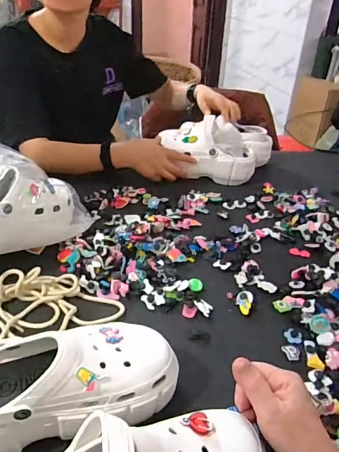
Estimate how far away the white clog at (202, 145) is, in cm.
91.9
